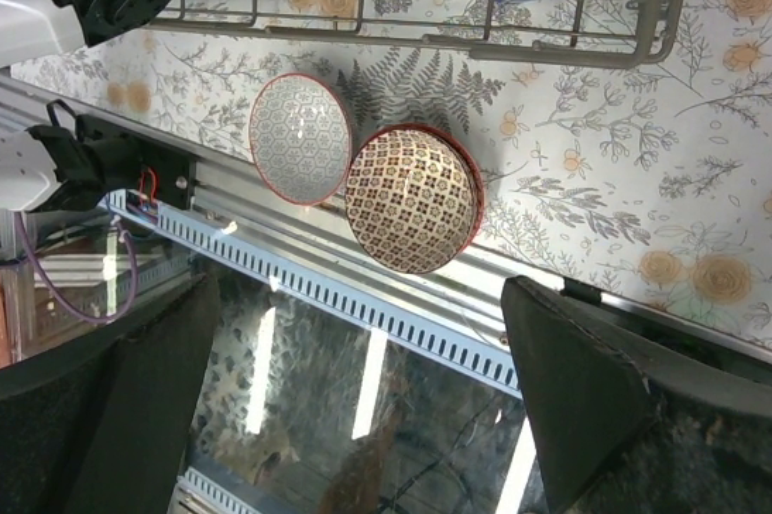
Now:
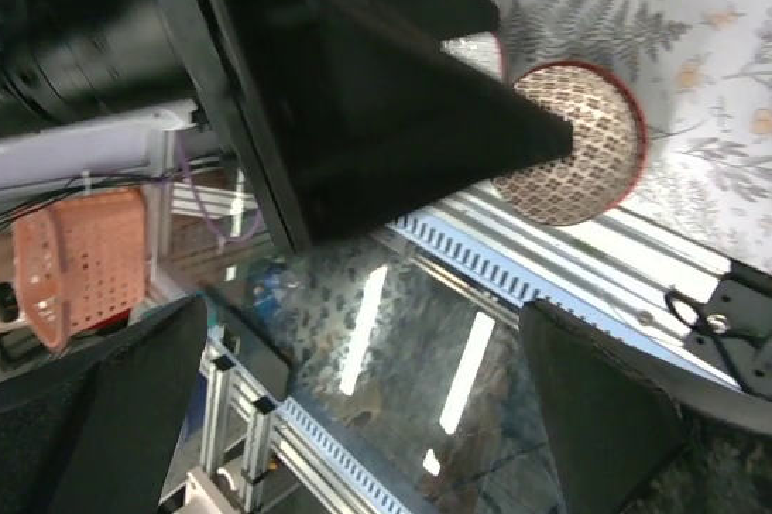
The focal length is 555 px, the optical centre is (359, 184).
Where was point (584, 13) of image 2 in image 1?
[417, 74]
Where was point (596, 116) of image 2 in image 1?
[439, 167]
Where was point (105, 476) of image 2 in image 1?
on the gripper
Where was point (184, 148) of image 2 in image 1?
[38, 226]
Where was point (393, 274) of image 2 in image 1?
[278, 329]
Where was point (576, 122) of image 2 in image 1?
[423, 173]
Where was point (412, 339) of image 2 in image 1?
[306, 389]
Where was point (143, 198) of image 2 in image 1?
out of view
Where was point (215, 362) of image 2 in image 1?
hidden
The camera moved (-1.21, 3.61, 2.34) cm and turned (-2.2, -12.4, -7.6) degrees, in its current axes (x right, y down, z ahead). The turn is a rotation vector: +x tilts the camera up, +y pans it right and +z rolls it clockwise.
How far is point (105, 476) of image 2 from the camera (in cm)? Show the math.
In image 1: it moves with the camera, so can't triangulate
Depth ≈ 9.4 cm
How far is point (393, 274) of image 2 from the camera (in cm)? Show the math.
In image 1: (278, 329)
Lens distortion: small
Without the rotation = (278, 329) rotated by (2.2, 12.4, 7.6) degrees = (382, 301)
Parallax in y = 301 - 274 = 27 px
Pixels from centre = 301 - 184 = 117 px
Depth = (focal length * move down - pixels from centre * move ahead) / parallax = (555 * 3.61 - 117 * 2.34) / 27 = (2003.55 - 273.78) / 27 = 1729.77 / 27 = 64.1 cm
